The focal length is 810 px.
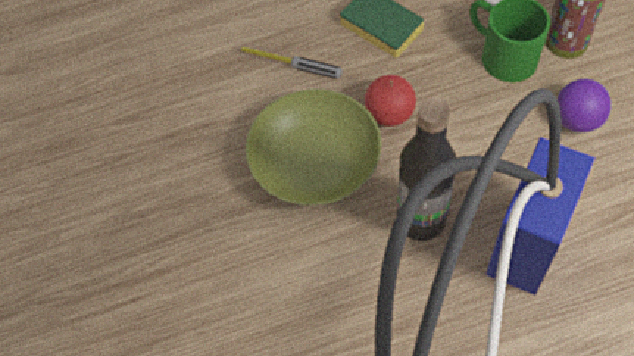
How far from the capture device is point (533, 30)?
41.32 inches

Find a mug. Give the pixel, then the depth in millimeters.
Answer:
(515,27), 1064 millimeters

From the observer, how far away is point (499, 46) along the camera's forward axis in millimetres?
1003

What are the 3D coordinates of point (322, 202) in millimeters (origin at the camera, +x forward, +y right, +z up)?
(944, 8, -28)

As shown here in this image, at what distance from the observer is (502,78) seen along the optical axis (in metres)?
1.049

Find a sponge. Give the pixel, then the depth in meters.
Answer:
(381, 21), 1.084 meters

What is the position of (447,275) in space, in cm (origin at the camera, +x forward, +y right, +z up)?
(56.9, 9.3, -6.9)

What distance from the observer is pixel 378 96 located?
0.989 m

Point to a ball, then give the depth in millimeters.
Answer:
(584, 105), 957 millimeters

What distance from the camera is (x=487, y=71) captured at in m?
1.061

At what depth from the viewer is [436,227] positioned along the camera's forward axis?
0.925 m

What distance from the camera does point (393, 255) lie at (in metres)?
0.610

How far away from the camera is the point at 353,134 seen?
1.016 m
